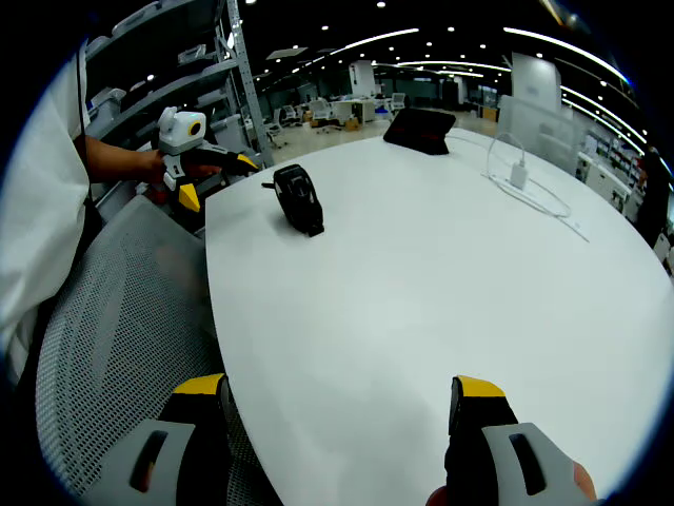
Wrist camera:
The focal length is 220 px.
Prompt: How far are the surface at (391,157) and the surface at (255,99) from each other?
Response: 83 cm

Prompt: What's the straight distance from the surface at (251,219) over to the surface at (385,79)?
Response: 610 cm

Prompt: Which one is more distant from the lens: the surface at (499,367) or the surface at (303,296)?
Response: the surface at (303,296)

Prompt: Estimate the distance between the camera and the surface at (391,157).
Response: 47 cm

Prompt: distance camera the surface at (385,79)
Response: 406 cm

Prompt: Depth of the surface at (255,99) minus depth of the surface at (251,219)?
Response: 43 cm

Prompt: For the log: distance between the surface at (303,296) and the surface at (494,199)?
Response: 35 cm

Prompt: Is the surface at (494,199) less than 70 cm away from where the picture was taken?
Response: yes

